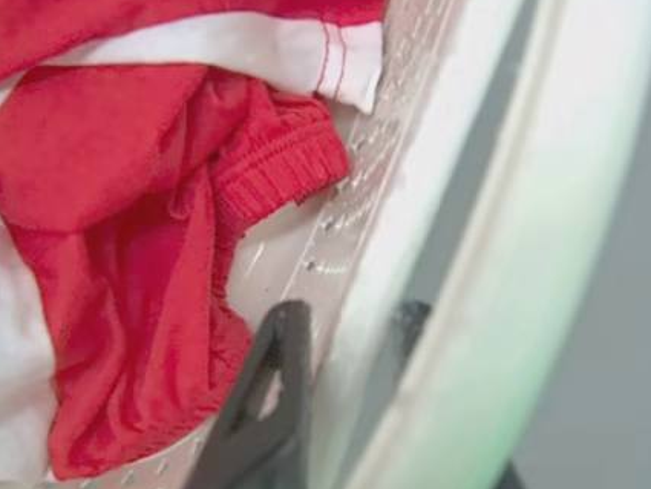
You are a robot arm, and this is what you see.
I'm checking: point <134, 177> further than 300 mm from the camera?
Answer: No
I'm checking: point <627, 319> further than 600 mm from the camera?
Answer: No
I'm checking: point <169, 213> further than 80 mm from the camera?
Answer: Yes
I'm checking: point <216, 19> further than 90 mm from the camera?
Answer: Yes
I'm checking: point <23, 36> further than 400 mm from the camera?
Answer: No
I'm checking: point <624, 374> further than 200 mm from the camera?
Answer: Yes
